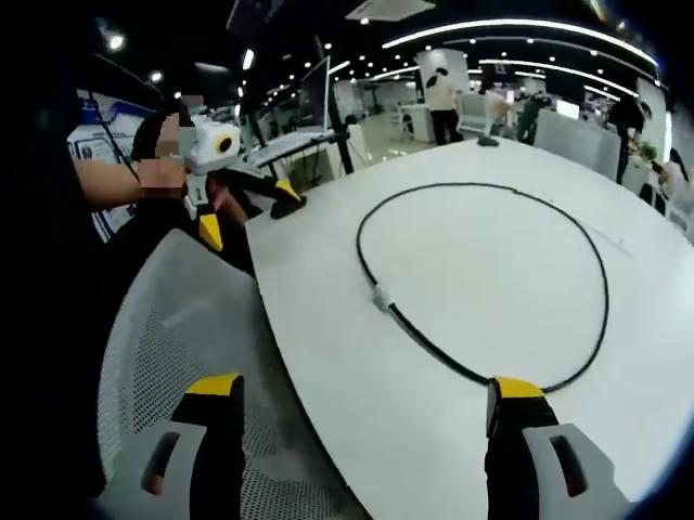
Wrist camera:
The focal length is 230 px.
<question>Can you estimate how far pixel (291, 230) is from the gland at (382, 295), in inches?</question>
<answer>They're about 11.3 inches apart.</answer>
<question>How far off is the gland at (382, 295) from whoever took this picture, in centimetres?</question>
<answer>Around 26.4 centimetres.</answer>
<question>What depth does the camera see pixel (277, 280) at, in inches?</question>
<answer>Roughly 13.9 inches from the viewpoint.</answer>
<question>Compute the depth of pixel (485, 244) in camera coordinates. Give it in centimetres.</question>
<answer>The depth is 31.3 centimetres.</answer>
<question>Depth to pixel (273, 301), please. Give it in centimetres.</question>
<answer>Close to 31.7 centimetres.</answer>
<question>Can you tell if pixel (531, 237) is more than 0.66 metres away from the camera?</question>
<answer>no</answer>
